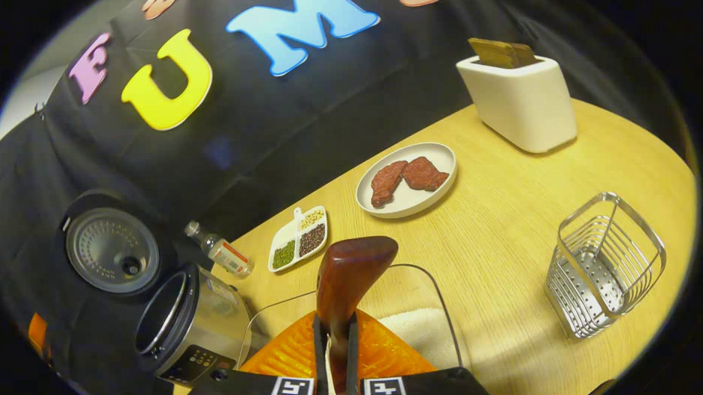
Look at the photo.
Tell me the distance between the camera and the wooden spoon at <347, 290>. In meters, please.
Approximately 0.094 m.
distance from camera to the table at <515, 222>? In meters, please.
Approximately 0.256 m.
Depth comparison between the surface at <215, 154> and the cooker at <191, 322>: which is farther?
The surface at <215, 154>.
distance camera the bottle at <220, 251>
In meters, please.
Approximately 0.444 m.
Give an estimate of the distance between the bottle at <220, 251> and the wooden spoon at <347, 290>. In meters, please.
Approximately 0.454 m.
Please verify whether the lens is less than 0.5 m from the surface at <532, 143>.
Yes.
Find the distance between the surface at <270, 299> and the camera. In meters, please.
Approximately 0.391 m.
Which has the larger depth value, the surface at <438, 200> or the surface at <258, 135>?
The surface at <258, 135>.
